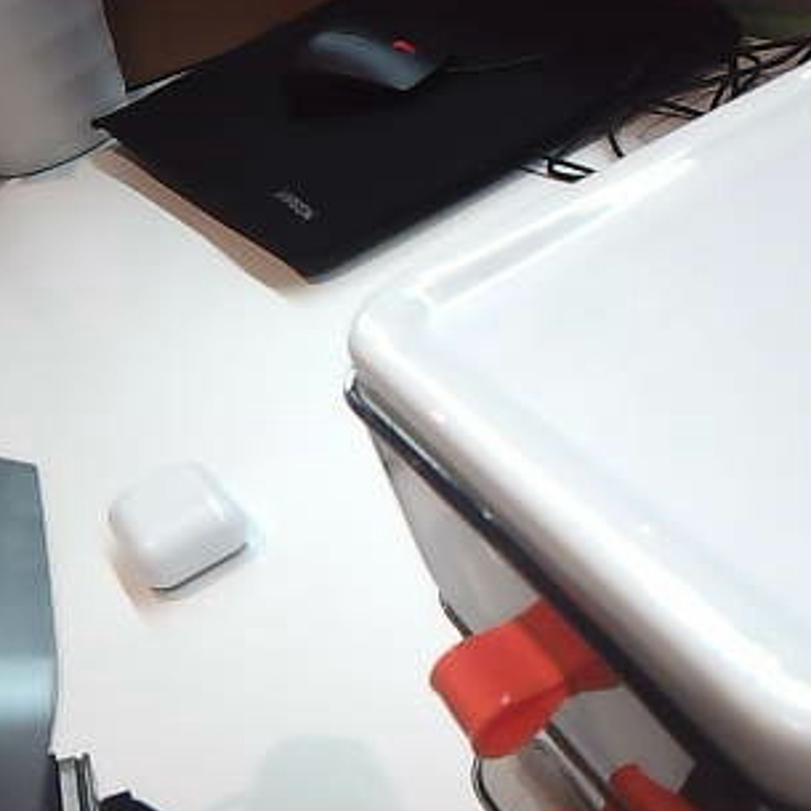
**Question:** Which side of the image centre is crowded by the white pot at (3, 43), right or left?
**Answer:** Left

**Question:** Suppose a robot must pull the white pot at (3, 43), not push it, so it ends up further off-centre in the image. Which side of the white pot at (3, 43) should the gripper hold, right or left?
**Answer:** Left

